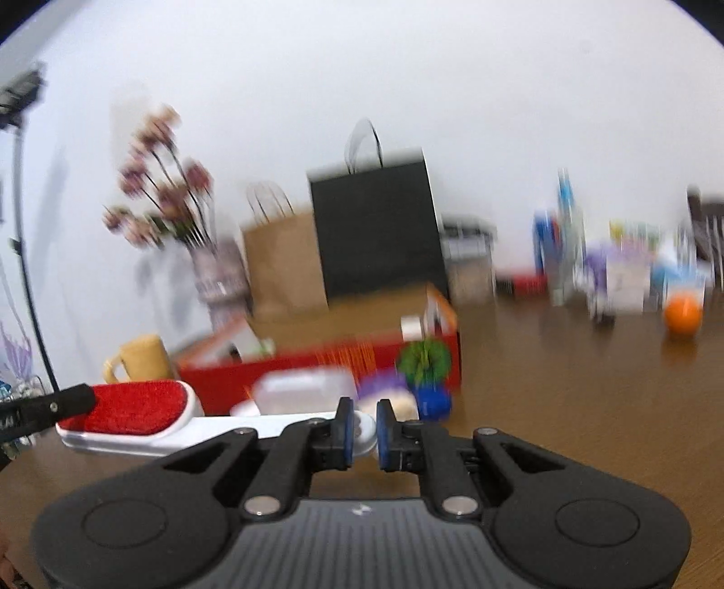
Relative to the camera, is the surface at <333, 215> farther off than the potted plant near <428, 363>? Yes
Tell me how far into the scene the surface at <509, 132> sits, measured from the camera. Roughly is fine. 65 centimetres
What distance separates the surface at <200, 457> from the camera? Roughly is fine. 8 centimetres
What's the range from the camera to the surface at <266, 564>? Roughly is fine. 4 centimetres
